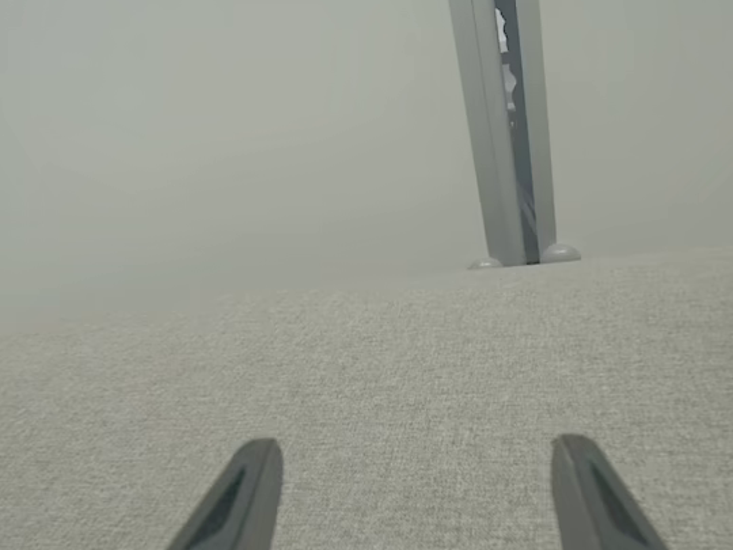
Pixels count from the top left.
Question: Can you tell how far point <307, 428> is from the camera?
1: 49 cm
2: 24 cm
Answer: 2

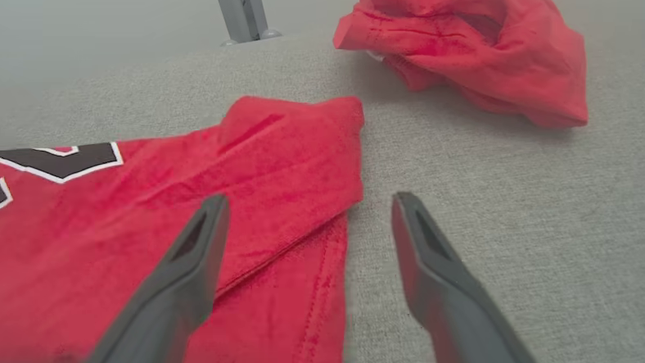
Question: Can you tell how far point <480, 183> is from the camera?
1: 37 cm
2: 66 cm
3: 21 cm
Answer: 3

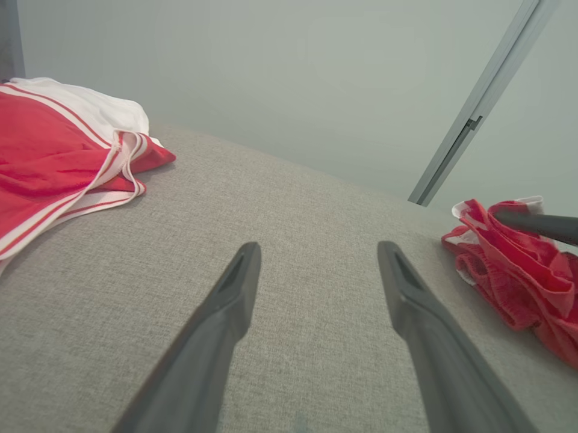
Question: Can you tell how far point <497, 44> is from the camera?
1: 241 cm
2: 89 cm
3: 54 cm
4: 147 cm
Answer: 3

